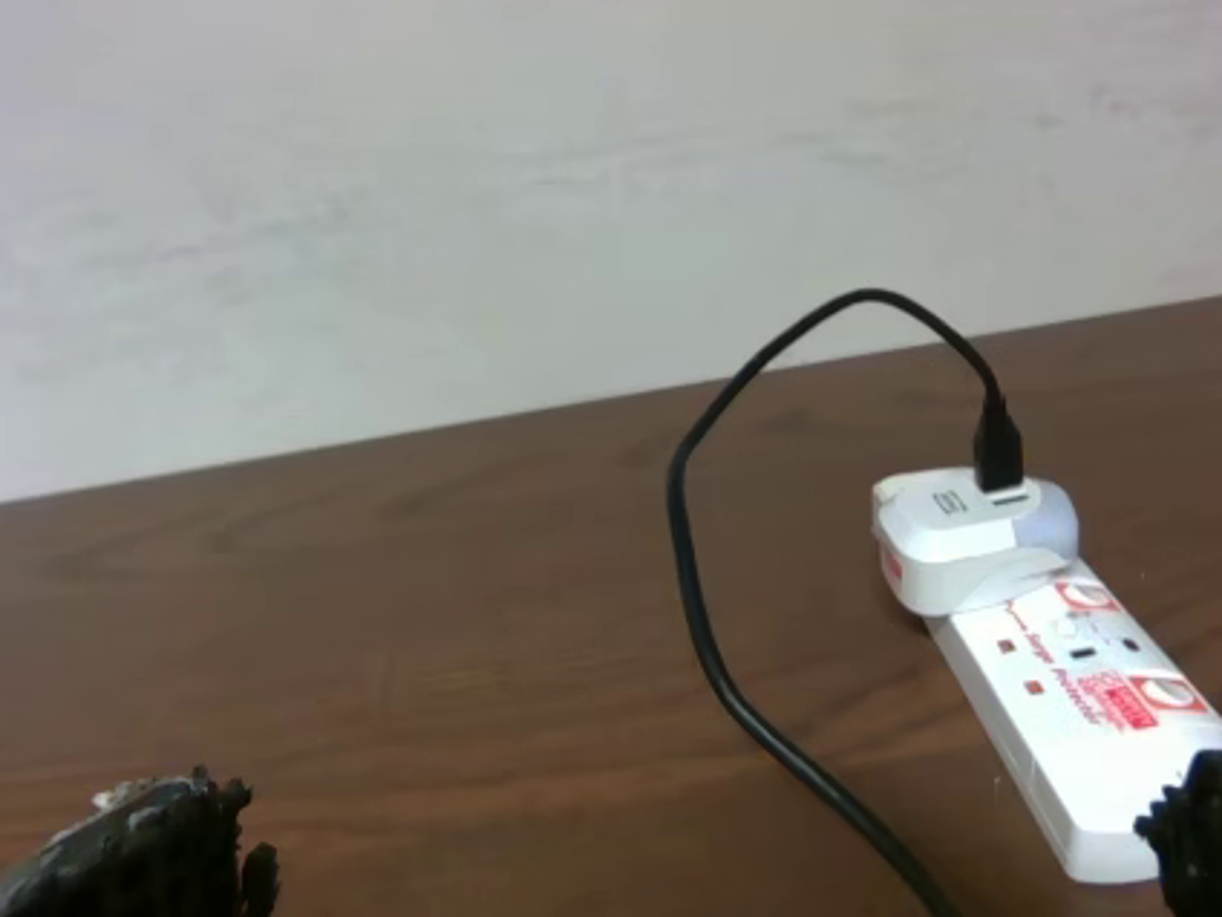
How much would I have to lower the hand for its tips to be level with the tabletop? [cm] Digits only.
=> 17.3
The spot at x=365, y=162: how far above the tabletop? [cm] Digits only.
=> 17.1
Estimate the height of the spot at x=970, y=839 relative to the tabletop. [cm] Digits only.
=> 0.0
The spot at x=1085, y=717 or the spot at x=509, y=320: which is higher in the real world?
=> spot at x=509, y=320
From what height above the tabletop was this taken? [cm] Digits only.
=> 25.1
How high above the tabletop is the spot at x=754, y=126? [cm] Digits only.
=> 15.5
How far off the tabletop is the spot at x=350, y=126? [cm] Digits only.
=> 19.1
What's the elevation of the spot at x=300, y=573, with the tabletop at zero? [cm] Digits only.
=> 0.0
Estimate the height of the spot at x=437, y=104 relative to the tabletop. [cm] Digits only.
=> 19.5
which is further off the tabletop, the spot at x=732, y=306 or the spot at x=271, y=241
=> spot at x=271, y=241
